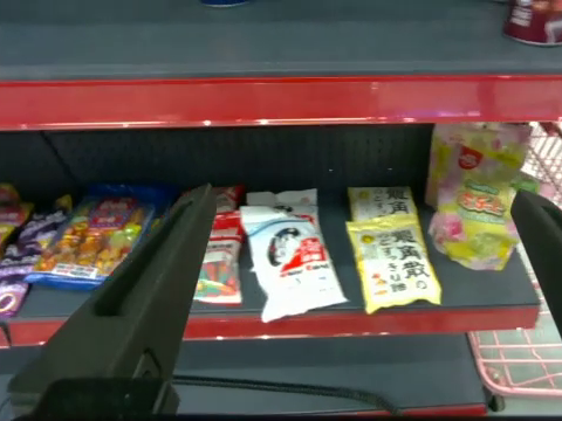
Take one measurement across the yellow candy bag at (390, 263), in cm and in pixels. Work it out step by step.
True size ≈ 11.9 cm
Edges: (358, 271), (426, 256)
Size in pixels = √((426 − 358)² + (271 − 256)²) = 70 px
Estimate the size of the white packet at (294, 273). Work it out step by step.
True size ≈ 17.5 cm
Edges: (279, 211), (304, 312)
Size in pixels = √((304 − 279)² + (312 − 211)²) = 104 px
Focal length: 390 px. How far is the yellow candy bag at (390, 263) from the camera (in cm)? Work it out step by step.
Distance = focal length × true size ÷ size in pixels = 390 × 11.9 ÷ 70 = 66.3 cm
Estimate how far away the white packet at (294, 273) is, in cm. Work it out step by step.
Distance = focal length × true size ÷ size in pixels = 390 × 17.5 ÷ 104 = 65.6 cm
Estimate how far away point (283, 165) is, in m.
0.738
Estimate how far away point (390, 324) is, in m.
0.610
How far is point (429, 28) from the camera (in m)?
0.384
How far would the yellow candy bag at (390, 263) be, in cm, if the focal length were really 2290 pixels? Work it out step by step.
Distance = focal length × true size ÷ size in pixels = 2290 × 11.9 ÷ 70 = 389.3 cm
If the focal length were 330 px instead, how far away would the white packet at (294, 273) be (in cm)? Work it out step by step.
Distance = focal length × true size ÷ size in pixels = 330 × 17.5 ÷ 104 = 55.5 cm
